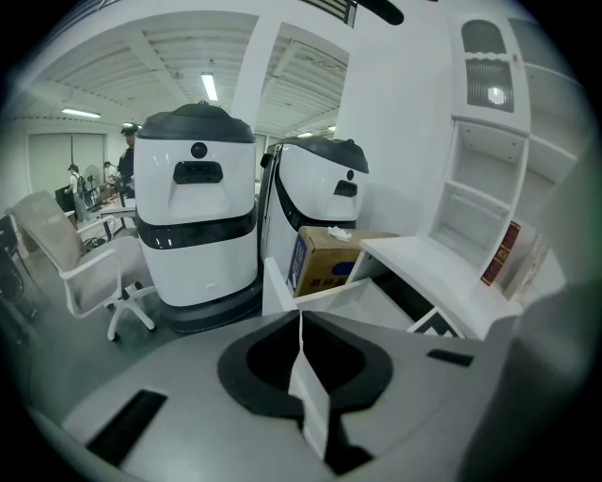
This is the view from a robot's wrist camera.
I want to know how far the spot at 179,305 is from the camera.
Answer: 53.8 cm
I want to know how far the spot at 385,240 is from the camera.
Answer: 37.8 cm
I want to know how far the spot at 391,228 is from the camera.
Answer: 83.3 cm
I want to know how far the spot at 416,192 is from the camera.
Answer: 66.3 cm
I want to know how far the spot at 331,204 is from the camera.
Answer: 71.5 cm
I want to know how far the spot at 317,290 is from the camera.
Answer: 55.9 cm
